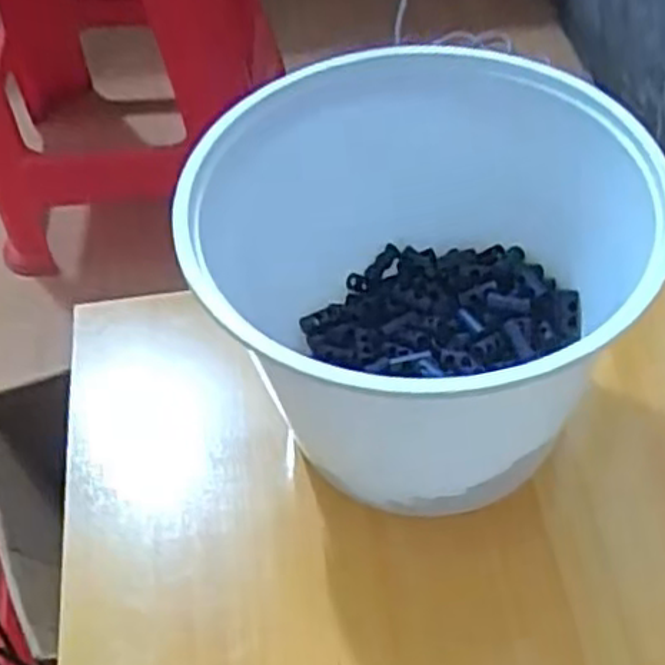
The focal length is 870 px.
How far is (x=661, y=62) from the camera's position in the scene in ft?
3.876

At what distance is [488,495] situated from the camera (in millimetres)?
348

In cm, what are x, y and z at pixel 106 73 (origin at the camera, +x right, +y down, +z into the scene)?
(-32.0, -36.0, 141.2)

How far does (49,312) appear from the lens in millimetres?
1249

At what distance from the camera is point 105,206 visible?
112.1 cm

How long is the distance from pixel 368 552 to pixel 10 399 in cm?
49.1

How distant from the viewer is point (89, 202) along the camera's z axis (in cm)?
112.2

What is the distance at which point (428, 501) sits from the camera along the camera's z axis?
0.340 m

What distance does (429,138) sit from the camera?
0.383 metres

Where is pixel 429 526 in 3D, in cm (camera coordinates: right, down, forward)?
(4.2, 8.3, 36.0)

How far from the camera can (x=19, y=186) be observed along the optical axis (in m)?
1.174

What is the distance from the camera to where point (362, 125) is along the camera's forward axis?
37.9 cm

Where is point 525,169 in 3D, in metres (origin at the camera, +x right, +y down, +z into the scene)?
(0.084, -0.066, 0.385)

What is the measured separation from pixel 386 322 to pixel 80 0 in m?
1.081
